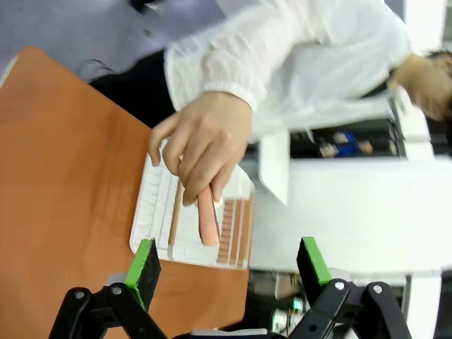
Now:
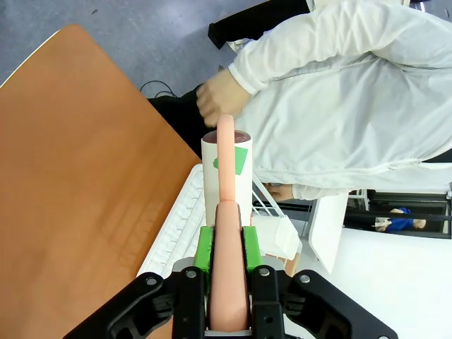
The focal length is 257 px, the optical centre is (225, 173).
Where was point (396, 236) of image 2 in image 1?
[341, 163]
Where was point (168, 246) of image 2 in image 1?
[148, 210]
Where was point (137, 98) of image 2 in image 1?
[95, 96]
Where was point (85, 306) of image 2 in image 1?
[98, 279]
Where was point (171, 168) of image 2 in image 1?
[135, 146]
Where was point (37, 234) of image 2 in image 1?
[48, 232]
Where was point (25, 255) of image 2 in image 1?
[43, 253]
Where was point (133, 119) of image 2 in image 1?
[96, 114]
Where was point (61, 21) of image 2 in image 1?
out of view
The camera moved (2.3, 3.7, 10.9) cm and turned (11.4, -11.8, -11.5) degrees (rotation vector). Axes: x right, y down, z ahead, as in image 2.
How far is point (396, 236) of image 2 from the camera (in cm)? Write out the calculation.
Match in image 1: (341, 163)
Lens distortion: too large to triangulate
Depth ≈ 140.9 cm
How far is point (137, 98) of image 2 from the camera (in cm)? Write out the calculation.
Match in image 1: (95, 96)
Lens distortion: too large to triangulate
Depth ≈ 44.9 cm
